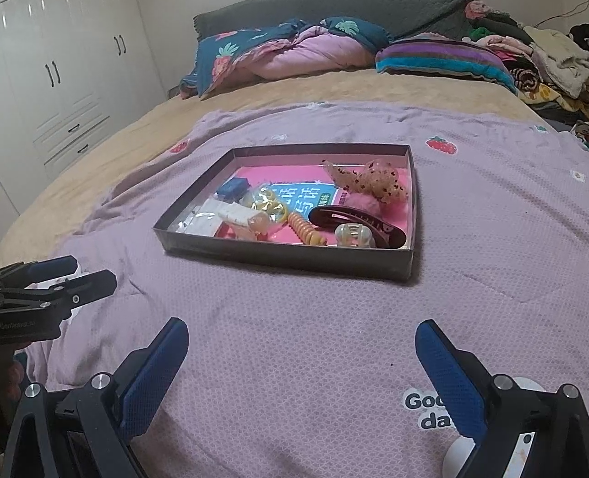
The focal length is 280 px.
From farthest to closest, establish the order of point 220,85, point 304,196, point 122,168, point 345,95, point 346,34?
point 220,85
point 346,34
point 345,95
point 122,168
point 304,196

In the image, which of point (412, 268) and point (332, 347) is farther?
point (412, 268)

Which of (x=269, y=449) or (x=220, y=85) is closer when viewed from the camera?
(x=269, y=449)

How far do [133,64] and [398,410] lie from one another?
3117mm

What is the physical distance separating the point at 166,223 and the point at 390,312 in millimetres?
296

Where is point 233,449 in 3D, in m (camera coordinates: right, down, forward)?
(-0.046, 0.155, 0.161)

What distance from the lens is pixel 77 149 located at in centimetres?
172.9

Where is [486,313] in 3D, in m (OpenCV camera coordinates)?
(0.164, 0.063, 0.194)

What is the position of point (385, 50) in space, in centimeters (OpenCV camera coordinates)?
(39.6, -83.9, 99.4)

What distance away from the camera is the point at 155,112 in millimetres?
1362

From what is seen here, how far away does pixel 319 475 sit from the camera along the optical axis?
0.455 ft

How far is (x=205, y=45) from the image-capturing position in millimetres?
1201

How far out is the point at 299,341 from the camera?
0.728ft

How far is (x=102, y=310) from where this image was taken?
286 mm

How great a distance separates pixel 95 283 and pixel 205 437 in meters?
0.140

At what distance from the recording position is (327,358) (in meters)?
0.206

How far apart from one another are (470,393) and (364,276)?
0.647 ft

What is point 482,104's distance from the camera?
0.625 m

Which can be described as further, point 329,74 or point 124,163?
point 329,74

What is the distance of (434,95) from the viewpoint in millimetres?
707

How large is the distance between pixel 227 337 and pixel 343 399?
0.115 m

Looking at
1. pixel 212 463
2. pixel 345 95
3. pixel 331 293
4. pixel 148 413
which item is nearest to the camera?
pixel 148 413

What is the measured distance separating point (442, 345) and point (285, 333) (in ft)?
0.535
